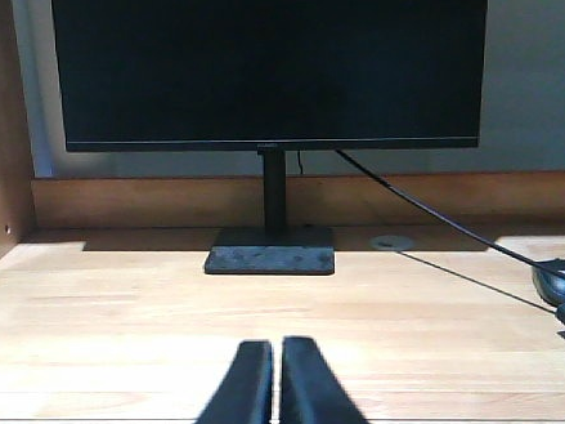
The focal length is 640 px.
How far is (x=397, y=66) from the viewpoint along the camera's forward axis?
0.822m

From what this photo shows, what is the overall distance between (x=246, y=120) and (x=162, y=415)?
1.407ft

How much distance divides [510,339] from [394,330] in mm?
116

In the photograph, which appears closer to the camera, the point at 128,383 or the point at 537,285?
the point at 128,383

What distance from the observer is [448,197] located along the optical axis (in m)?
1.013

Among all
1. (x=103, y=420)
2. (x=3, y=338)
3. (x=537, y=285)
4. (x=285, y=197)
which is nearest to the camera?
(x=103, y=420)

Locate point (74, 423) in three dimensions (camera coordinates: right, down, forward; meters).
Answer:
(-0.172, 0.175, 0.526)

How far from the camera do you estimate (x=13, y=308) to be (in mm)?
732

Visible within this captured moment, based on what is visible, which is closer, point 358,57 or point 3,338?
point 3,338

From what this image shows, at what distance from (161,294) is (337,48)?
1.245 ft

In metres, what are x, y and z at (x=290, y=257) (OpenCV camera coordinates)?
(0.011, 0.061, 0.861)

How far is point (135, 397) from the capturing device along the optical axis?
0.559m

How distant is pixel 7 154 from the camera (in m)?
0.911

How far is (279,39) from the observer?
0.817 meters

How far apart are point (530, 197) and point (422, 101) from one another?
0.303 meters

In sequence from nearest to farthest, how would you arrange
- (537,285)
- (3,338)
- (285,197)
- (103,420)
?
(103,420), (3,338), (537,285), (285,197)

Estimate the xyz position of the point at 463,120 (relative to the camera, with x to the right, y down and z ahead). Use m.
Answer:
(0.236, -0.119, 0.836)

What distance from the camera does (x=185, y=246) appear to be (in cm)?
92.4

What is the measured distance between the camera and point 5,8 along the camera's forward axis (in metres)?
0.915

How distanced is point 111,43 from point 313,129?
28.1cm

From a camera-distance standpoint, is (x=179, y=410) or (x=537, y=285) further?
(x=537, y=285)

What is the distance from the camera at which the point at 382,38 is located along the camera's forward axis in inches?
32.03

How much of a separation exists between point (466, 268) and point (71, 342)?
0.496m
